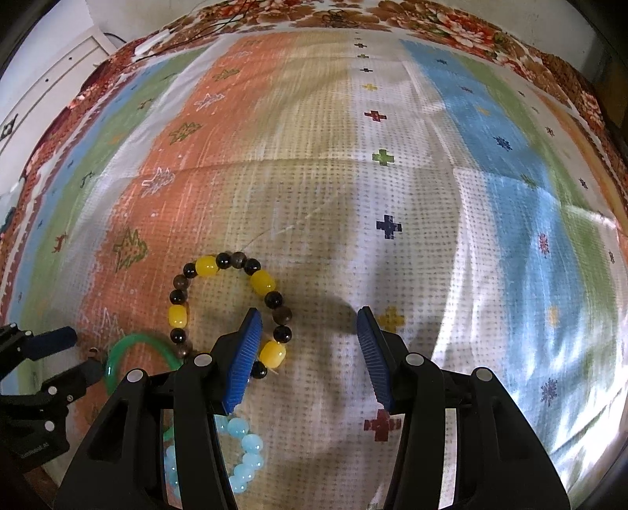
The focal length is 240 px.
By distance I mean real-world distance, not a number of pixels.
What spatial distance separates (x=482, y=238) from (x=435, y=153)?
0.078 meters

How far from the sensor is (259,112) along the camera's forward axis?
0.197 metres

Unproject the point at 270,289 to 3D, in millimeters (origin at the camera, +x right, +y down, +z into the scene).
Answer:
(-23, 17, 128)

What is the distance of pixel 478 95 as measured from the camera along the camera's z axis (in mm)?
213

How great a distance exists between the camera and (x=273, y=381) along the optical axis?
0.112m

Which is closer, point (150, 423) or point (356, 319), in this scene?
point (150, 423)

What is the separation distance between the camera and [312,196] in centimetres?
15.2

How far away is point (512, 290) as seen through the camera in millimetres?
118

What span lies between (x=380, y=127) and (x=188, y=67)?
376 millimetres

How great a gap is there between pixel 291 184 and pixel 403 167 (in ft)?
0.268

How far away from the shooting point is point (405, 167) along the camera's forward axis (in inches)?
6.20

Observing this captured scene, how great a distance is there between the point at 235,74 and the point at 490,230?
13.46 inches

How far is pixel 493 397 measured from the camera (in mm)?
46

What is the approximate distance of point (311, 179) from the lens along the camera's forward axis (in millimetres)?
157

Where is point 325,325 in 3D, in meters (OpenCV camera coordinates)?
(0.006, 0.035, 0.121)

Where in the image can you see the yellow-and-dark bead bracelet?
(228,310)

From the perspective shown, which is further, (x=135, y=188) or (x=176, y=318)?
(x=135, y=188)

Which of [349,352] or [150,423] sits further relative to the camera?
[349,352]
